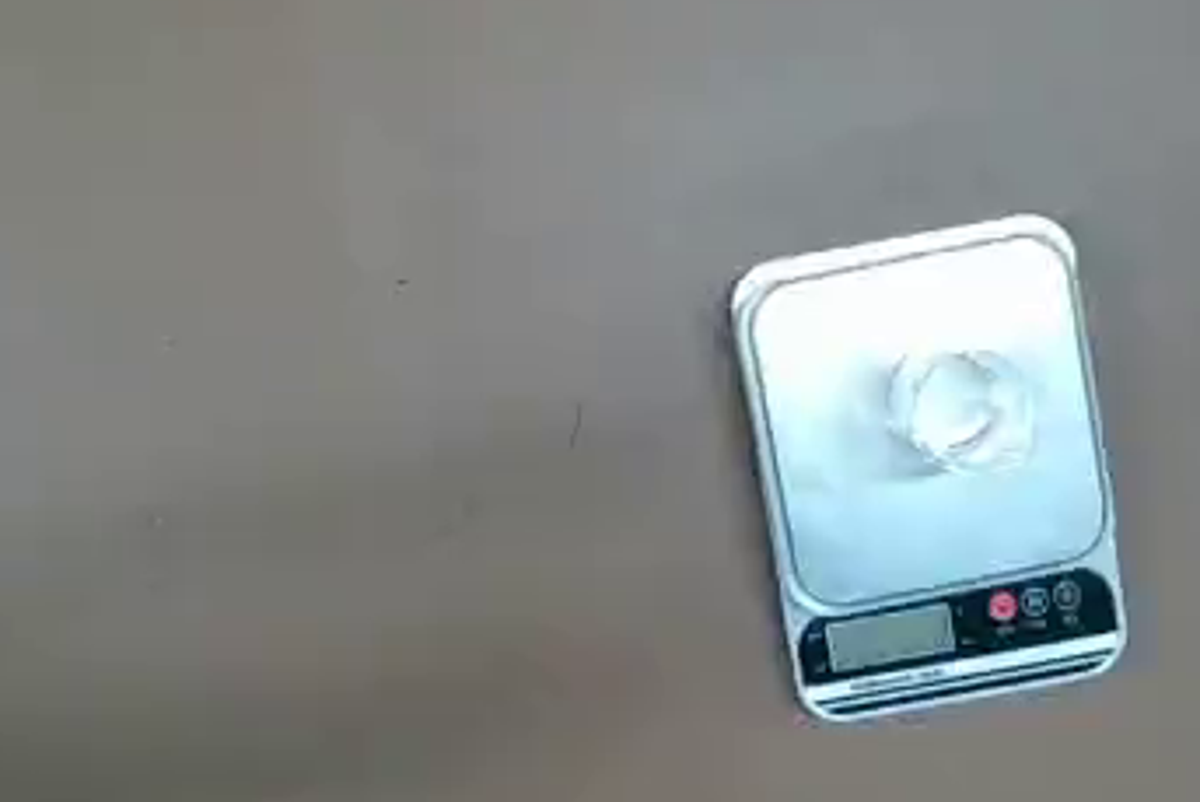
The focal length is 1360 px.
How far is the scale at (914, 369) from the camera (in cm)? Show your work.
Actual size ~ 20.1 cm
Edges: (895, 241), (971, 697)
Size in the image = sqrt((971 - 895)**2 + (697 - 241)**2) = 462 px
Distance = focal length * actual size / size in the image = 1360 * 20.1 / 462 = 59.2 cm
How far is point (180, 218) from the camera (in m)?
0.59
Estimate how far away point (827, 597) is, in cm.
57.9
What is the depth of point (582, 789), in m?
0.62
